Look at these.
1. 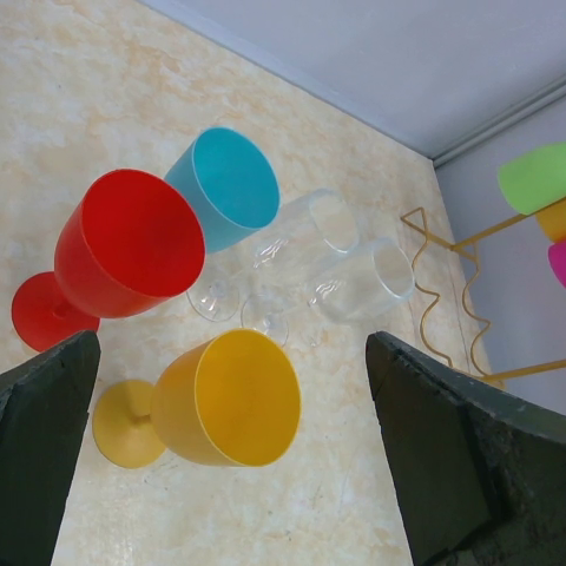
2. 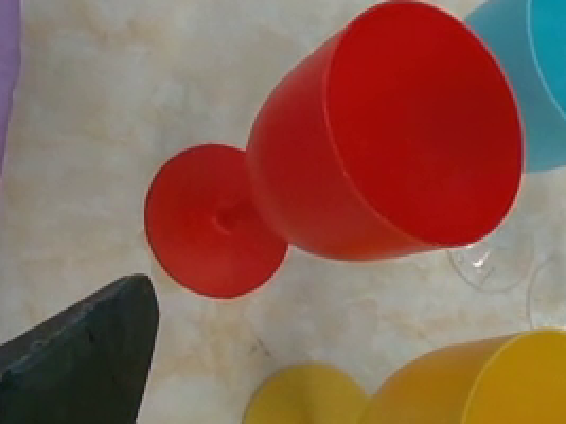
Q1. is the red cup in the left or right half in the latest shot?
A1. right

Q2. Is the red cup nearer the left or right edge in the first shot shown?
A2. left

